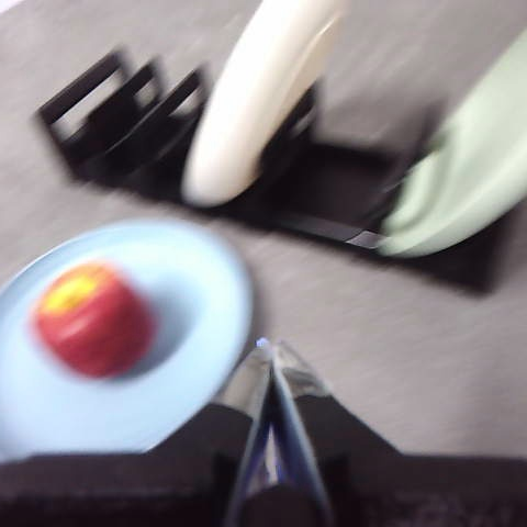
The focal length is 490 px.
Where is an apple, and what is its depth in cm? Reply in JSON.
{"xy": [93, 316], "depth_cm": 28.5}
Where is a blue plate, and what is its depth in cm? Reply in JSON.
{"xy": [199, 298], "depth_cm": 36.6}
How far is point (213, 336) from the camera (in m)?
0.341
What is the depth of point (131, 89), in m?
0.456
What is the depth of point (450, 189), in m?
0.346
